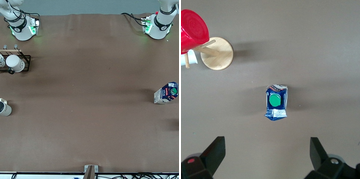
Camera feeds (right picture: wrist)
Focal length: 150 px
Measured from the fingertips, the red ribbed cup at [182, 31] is 26 cm away.
